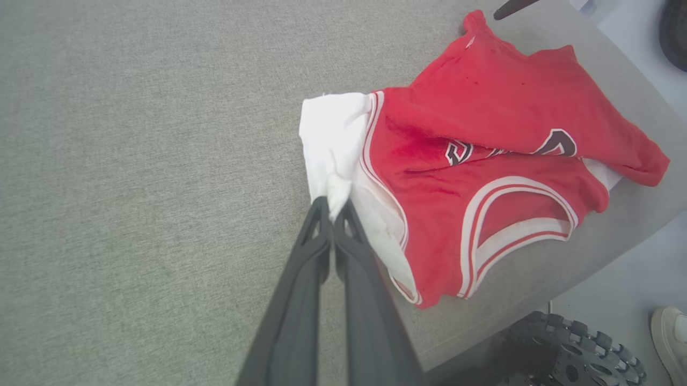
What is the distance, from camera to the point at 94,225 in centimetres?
17.9

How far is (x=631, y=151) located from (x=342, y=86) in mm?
332

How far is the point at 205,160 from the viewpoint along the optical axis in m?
0.212

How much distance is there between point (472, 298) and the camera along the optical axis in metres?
0.225

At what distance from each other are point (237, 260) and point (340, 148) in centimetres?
11.3

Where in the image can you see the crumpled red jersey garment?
[482, 160]

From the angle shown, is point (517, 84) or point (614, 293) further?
point (614, 293)

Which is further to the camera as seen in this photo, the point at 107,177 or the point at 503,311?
the point at 503,311

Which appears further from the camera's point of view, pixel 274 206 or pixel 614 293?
pixel 614 293

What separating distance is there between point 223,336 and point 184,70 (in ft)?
0.766

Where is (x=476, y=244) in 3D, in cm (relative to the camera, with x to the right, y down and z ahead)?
(11.5, 5.3, 22.4)

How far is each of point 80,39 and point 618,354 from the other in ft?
2.708

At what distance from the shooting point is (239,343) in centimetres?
17.5

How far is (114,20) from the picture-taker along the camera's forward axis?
0.877 ft

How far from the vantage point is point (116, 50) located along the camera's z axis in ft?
0.805

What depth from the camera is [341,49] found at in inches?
11.48

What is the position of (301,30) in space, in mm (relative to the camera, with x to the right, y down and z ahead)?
(-46, -174, 296)

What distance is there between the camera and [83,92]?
0.219 m
